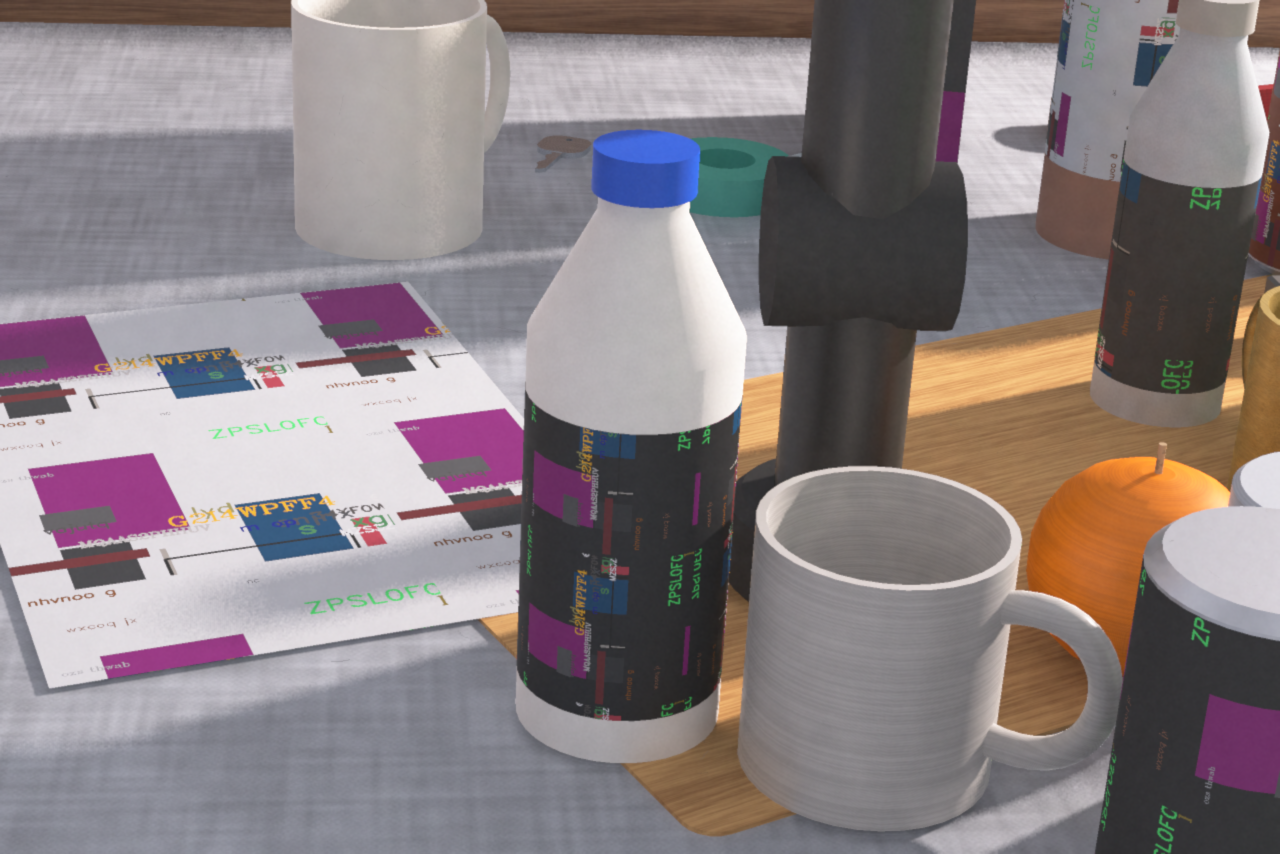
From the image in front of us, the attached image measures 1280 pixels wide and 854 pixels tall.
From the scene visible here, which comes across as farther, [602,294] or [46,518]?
[46,518]

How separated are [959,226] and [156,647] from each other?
0.290 meters

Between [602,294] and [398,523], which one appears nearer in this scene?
[602,294]

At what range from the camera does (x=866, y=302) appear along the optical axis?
2.370 ft

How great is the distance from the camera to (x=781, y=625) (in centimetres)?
65.0

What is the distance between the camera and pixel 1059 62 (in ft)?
3.610

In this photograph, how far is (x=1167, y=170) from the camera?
0.887 meters

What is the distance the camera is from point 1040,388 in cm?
95.8

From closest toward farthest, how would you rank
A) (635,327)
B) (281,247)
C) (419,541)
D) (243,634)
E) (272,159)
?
(635,327)
(243,634)
(419,541)
(281,247)
(272,159)

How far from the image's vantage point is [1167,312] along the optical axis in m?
0.908

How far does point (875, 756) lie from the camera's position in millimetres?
650

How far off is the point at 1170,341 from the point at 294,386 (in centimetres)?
35.4

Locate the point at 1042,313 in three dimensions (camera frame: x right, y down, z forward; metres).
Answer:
(0.184, -0.052, 1.039)

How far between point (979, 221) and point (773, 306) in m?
0.450

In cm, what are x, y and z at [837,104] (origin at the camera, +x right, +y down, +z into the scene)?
(6.1, -10.0, 70.3)

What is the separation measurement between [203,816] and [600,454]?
15.5cm

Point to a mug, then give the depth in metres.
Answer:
(895,659), 0.637 metres

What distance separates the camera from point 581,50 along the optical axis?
1.395 m
